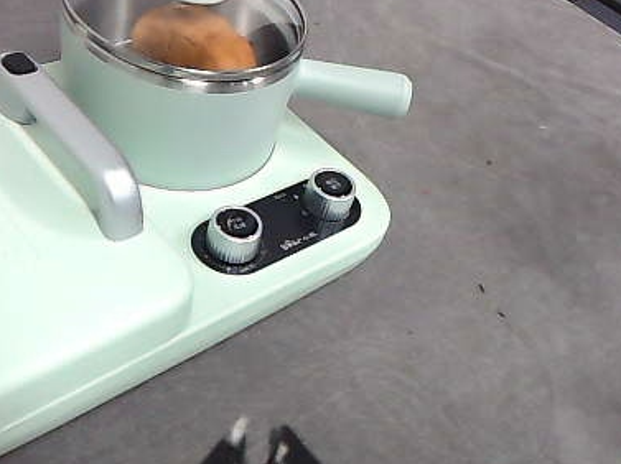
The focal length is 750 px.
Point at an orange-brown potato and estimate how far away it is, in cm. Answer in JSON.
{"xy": [186, 35], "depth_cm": 45.5}
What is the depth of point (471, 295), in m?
0.565
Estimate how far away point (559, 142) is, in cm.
73.2
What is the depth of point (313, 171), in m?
0.539
